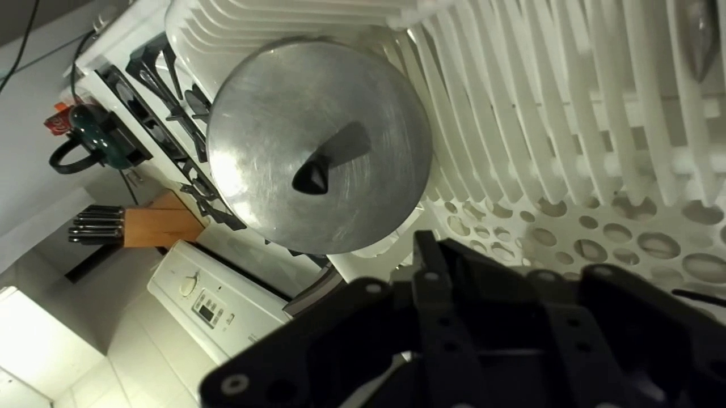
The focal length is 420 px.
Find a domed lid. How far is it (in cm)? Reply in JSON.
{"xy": [320, 148], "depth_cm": 27.7}
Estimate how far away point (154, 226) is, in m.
1.274
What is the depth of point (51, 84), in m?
1.569
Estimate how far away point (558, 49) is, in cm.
21.9
